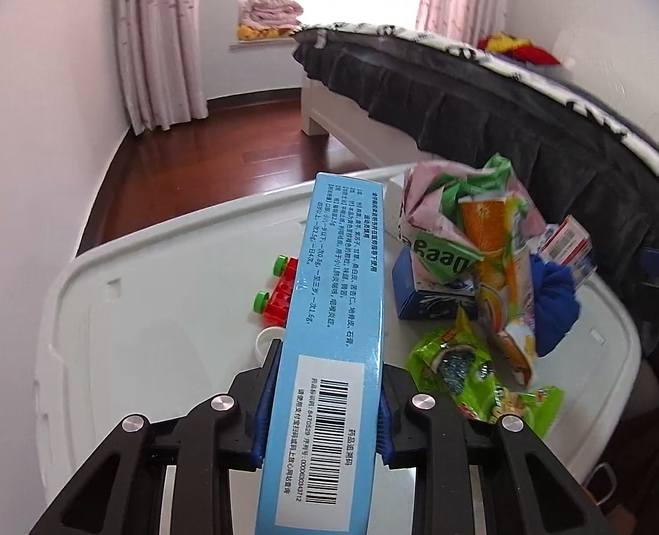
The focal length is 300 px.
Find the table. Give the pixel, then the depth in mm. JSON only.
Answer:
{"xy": [151, 300], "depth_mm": 253}

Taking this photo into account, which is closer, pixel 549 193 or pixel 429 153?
pixel 549 193

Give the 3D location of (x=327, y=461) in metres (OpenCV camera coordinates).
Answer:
(-0.001, 0.053, 0.071)

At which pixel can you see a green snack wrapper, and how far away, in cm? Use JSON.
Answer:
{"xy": [459, 368], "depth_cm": 17.9}

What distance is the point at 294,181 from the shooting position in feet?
3.453

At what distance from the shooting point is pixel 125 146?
114.7 centimetres

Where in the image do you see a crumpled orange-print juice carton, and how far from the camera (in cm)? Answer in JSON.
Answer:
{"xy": [493, 251], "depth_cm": 16.7}

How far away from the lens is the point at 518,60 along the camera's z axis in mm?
1468

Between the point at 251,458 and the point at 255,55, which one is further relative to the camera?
the point at 255,55

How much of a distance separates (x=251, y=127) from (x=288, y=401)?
159.7 cm

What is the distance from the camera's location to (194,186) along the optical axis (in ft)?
3.329

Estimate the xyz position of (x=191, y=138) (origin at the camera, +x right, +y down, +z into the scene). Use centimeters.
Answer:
(-70.6, -66.8, 132.8)

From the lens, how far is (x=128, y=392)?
0.621ft

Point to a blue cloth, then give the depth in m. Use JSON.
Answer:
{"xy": [554, 300], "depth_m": 0.187}

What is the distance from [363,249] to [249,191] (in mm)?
969

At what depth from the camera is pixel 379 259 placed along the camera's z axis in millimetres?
111

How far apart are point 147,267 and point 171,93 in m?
1.544

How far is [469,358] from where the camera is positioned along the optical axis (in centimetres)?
18.1

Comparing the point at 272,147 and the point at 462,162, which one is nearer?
the point at 462,162

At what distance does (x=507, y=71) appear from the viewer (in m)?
0.382

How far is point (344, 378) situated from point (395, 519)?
14.9 cm
